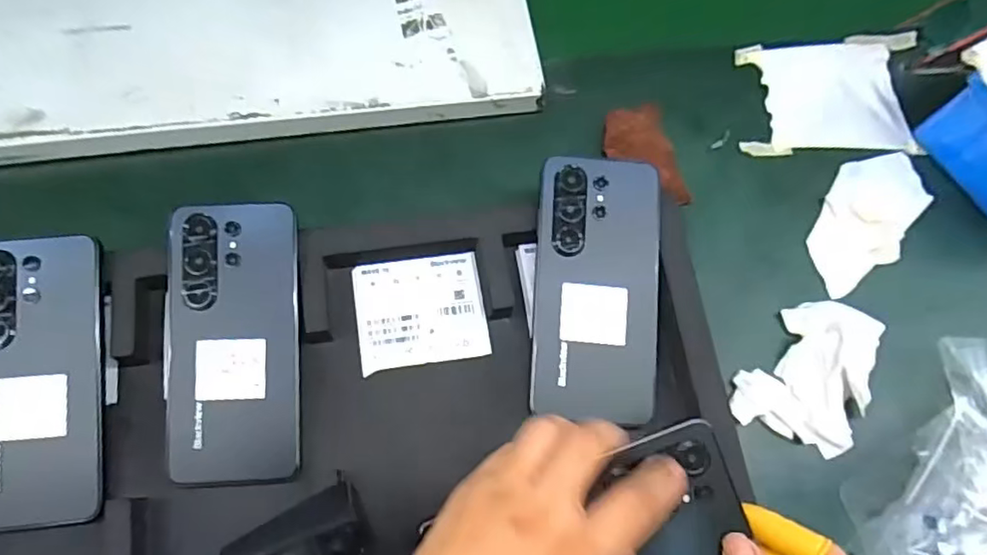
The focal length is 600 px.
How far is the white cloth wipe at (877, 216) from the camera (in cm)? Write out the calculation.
Edge pixels: (909, 157), (829, 296)
True span across the view ≈ 11.4 cm
Span in pixels = √((909 - 829)² + (296 - 157)²) = 160 px
Depth = focal length × true span / span in pixels = 600 × 11.4 / 160 = 42.8 cm
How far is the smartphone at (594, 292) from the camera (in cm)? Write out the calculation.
Edge pixels: (599, 159), (591, 418)
True span across the view ≈ 16.4 cm
Span in pixels = √((599 - 591)² + (418 - 159)²) = 259 px
Depth = focal length × true span / span in pixels = 600 × 16.4 / 259 = 38.0 cm
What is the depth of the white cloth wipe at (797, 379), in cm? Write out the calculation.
Edge pixels: (838, 301), (783, 437)
True span across the view ≈ 9.4 cm
Span in pixels = √((838 - 783)² + (437 - 301)²) = 147 px
Depth = focal length × true span / span in pixels = 600 × 9.4 / 147 = 38.4 cm
